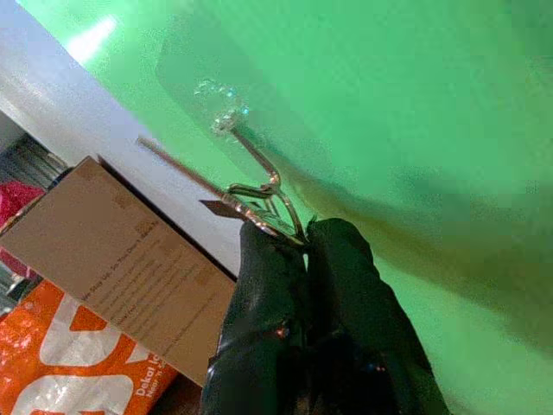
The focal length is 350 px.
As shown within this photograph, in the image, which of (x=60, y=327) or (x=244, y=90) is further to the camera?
(x=60, y=327)

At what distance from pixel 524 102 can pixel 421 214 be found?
3.3 cm

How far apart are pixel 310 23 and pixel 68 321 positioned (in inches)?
28.20

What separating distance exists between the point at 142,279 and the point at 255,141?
1.601ft

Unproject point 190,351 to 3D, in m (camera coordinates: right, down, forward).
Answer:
(-0.135, 0.234, 0.553)

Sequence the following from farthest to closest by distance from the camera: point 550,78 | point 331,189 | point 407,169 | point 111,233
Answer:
1. point 111,233
2. point 331,189
3. point 407,169
4. point 550,78

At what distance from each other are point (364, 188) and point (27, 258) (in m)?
0.552

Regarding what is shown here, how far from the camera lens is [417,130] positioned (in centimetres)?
6.4

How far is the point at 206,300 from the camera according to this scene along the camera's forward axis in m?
0.557

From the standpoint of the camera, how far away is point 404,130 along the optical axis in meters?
0.066

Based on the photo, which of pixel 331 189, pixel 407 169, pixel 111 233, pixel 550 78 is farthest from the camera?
pixel 111 233

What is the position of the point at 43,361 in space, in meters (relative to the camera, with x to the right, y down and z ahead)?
(-0.409, 0.278, 0.616)

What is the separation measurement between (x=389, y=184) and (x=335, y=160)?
0.56 inches

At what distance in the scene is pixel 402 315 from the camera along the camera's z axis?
67mm

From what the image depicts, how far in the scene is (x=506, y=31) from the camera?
0.051m

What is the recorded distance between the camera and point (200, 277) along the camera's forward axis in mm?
554

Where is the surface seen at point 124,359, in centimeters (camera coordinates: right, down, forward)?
(-27.9, 28.7, 64.4)

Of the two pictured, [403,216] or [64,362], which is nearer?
[403,216]

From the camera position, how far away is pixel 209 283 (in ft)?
1.829

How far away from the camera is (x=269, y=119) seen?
0.302 feet

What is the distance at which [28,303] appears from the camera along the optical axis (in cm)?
60.7

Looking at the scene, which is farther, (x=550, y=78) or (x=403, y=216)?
(x=403, y=216)
